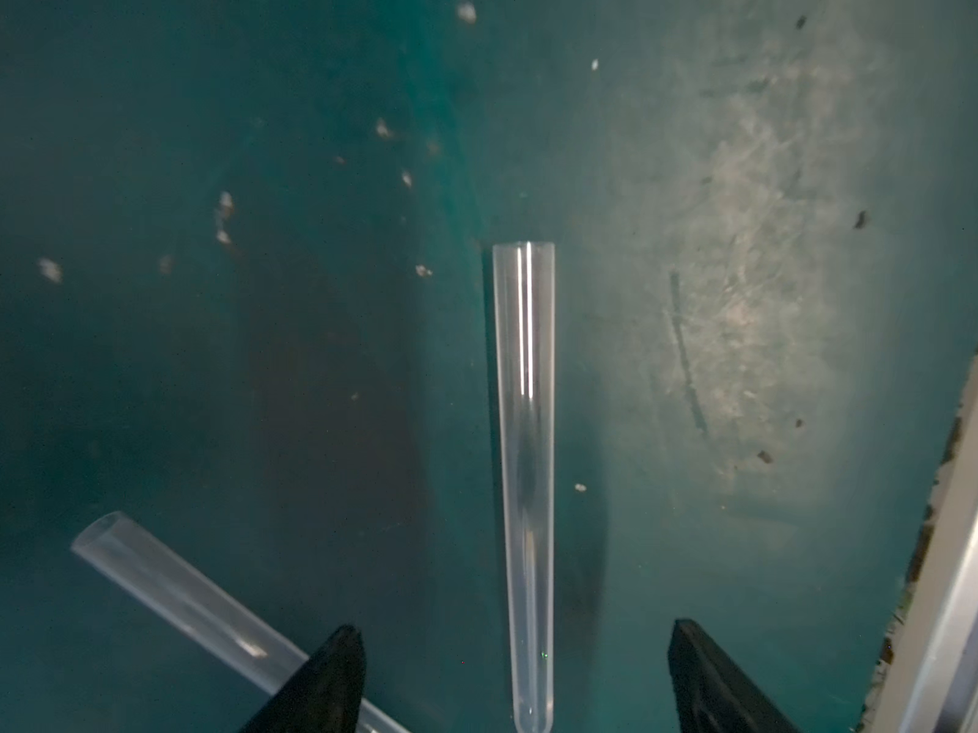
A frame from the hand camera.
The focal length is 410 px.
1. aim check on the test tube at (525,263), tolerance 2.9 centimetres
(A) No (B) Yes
(A) No
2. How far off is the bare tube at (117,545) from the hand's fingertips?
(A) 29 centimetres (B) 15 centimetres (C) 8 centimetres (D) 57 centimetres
(B) 15 centimetres
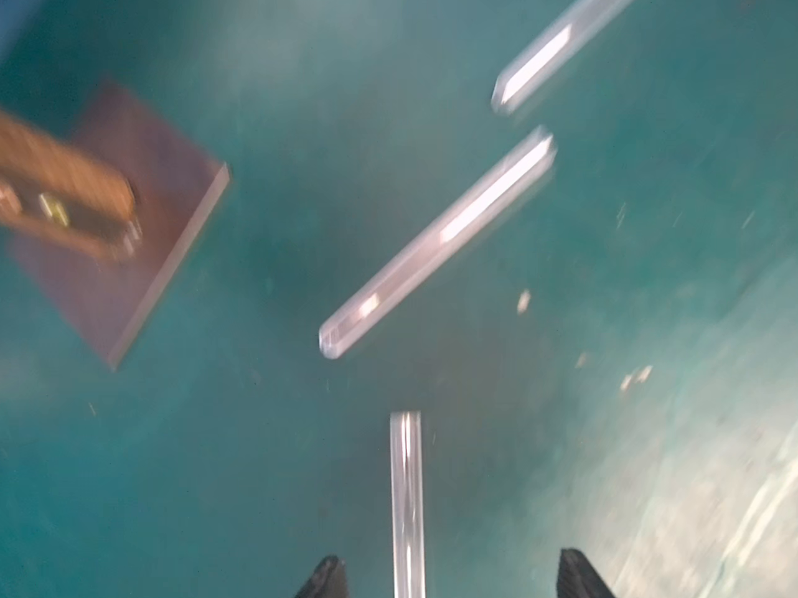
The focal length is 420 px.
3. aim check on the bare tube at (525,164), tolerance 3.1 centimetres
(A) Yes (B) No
(B) No
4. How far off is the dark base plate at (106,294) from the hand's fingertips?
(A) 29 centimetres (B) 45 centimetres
(A) 29 centimetres
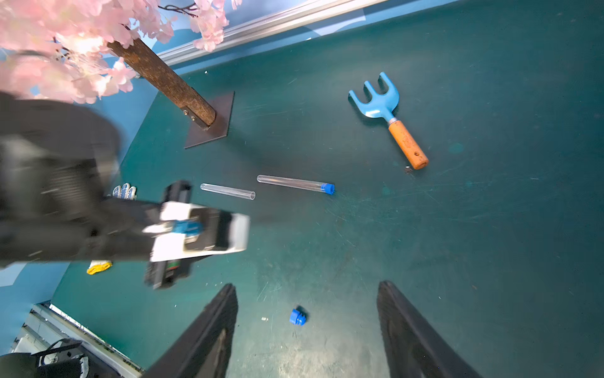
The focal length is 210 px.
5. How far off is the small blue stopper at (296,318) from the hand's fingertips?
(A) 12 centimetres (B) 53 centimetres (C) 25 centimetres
(C) 25 centimetres
